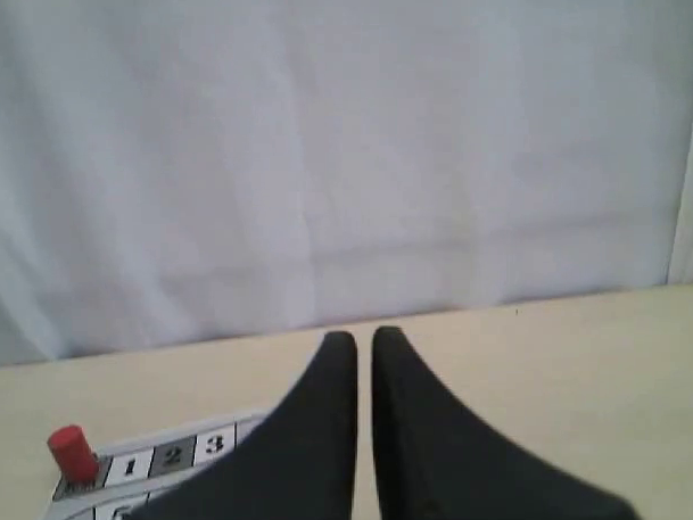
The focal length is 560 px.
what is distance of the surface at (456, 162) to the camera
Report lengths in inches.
The depth is 27.2 in.
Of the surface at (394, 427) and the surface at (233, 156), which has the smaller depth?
Going with the surface at (394, 427).
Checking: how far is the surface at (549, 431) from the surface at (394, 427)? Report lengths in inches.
That's roughly 21.1 in.
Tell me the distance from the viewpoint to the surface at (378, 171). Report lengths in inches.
The camera is 27.5 in from the surface at (378, 171).
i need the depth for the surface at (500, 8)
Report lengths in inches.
Maybe 24.0 in.
